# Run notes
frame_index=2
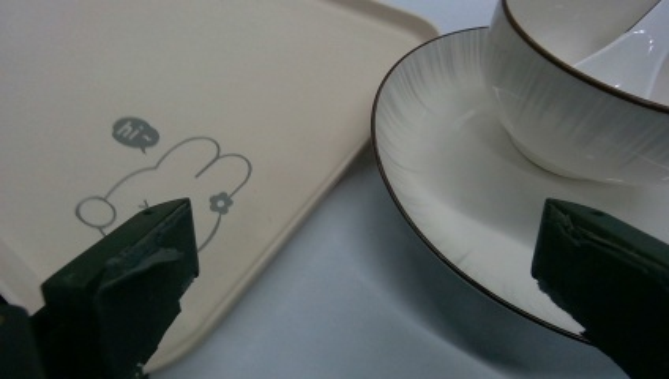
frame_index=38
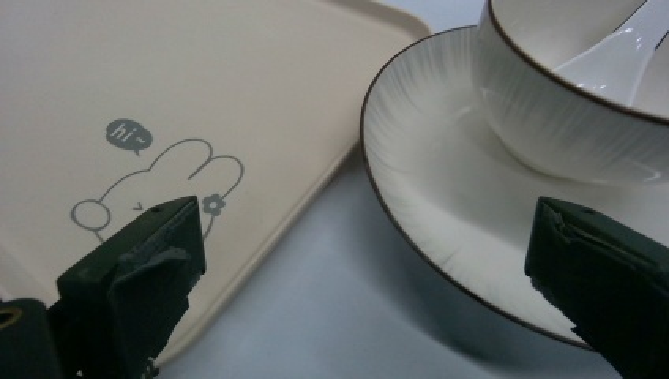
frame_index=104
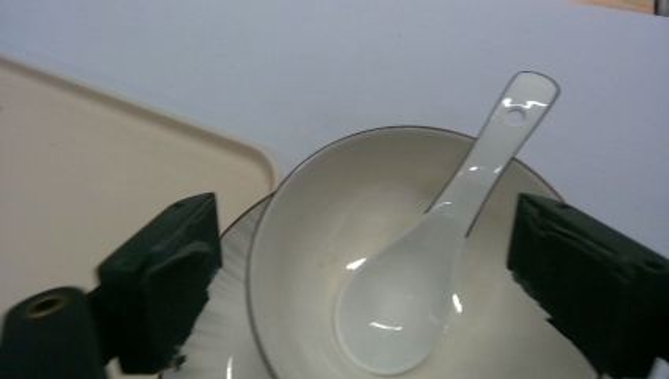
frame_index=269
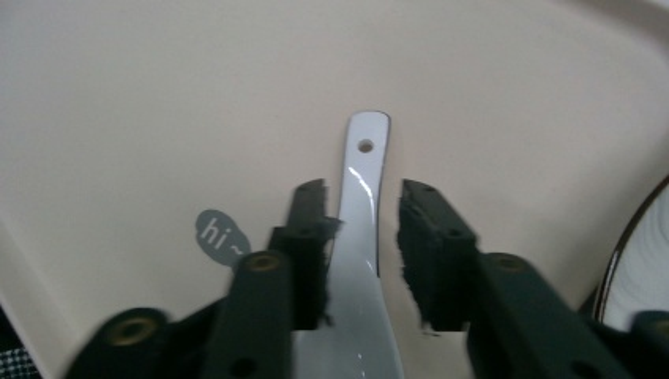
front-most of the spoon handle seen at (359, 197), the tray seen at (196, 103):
spoon handle
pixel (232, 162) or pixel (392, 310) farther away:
pixel (232, 162)
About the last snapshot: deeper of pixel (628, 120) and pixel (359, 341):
pixel (628, 120)
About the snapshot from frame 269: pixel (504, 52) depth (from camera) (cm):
14.5
